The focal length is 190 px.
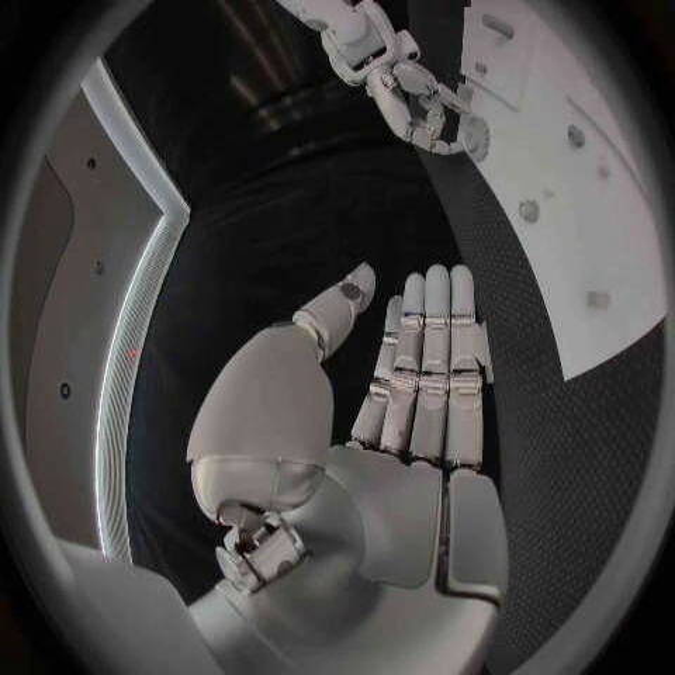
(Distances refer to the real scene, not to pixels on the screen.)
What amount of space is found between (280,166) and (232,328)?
957 mm

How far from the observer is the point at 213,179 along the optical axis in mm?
1020

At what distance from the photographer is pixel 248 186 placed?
1.12 meters

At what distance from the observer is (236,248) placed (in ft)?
3.07

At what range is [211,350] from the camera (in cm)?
76.4

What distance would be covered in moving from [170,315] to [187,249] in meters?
0.43

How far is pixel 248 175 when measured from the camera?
1082 millimetres

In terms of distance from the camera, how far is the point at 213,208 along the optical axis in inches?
45.36

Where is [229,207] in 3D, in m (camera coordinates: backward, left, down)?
(-1.089, 0.767, -0.725)

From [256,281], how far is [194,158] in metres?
0.94

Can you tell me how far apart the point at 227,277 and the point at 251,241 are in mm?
205

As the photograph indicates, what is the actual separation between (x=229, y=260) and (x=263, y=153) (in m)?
0.64

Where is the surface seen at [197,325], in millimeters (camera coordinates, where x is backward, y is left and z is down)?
(-831, 738, -50)

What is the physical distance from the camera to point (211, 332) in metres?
0.79

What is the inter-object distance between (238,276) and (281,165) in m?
0.74

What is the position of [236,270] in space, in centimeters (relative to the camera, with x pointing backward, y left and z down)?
(-87.7, 52.8, -27.4)

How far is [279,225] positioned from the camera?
35.94 inches

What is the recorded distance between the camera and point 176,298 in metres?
0.95
